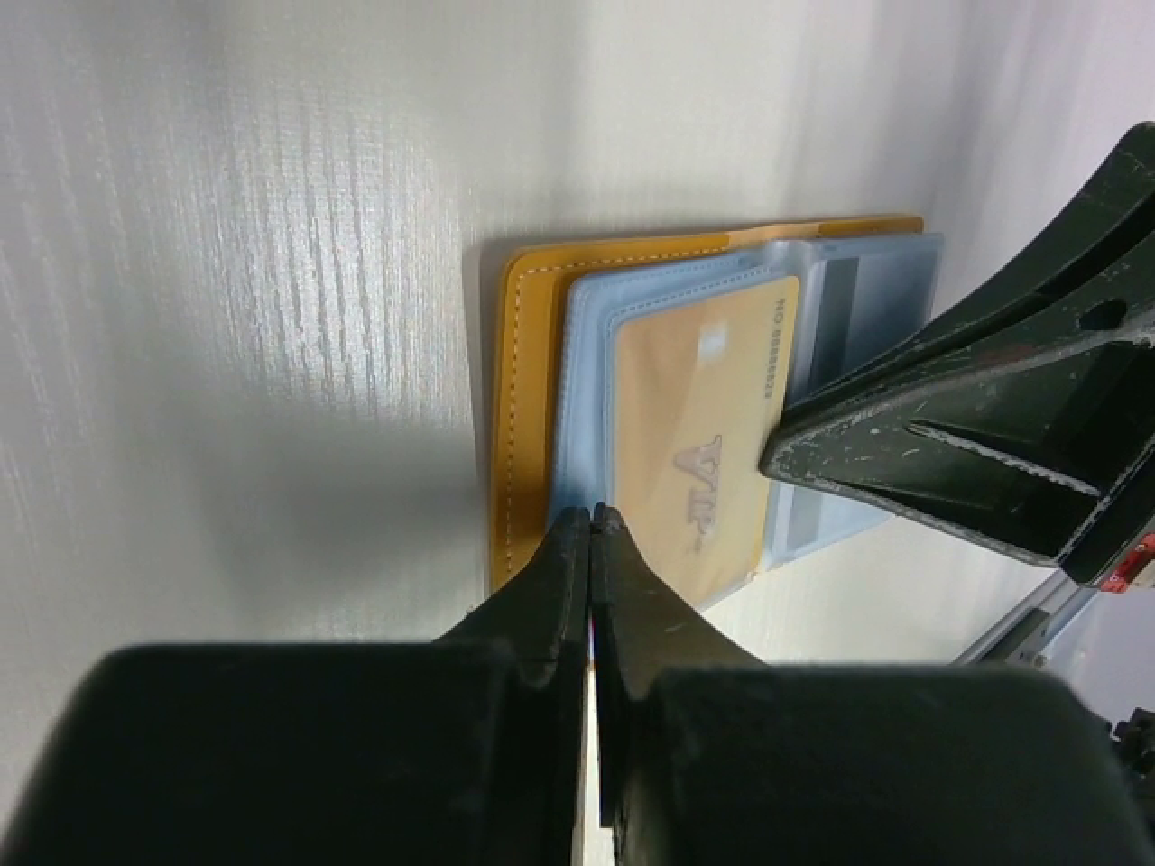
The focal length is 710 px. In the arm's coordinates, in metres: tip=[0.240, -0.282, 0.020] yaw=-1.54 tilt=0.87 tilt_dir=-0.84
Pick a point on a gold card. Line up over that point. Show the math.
Gold card: at (699, 368)
Going straight down, the gripper lands at: (566, 512)
Error right in the image ≈ 0.032 m
Error up in the image ≈ 0.028 m
Image right, in the arm's axes = (cos(yaw), sin(yaw)) = (cos(-1.54), sin(-1.54)) = (0.031, -1.000)
Image up, in the arm's axes = (-sin(yaw), cos(yaw)) = (1.000, 0.031)
Move = error right * image right + error up * image up = 0.032 * (0.031, -1.000) + 0.028 * (1.000, 0.031) = (0.029, -0.031) m
Target = tip + move = (0.240, -0.282) + (0.029, -0.031) = (0.269, -0.313) m
Length of the move = sqrt(0.029^2 + (-0.031)^2) = 0.042 m
Lined up already (within 0.02 m)? 0.042 >= 0.02, so no
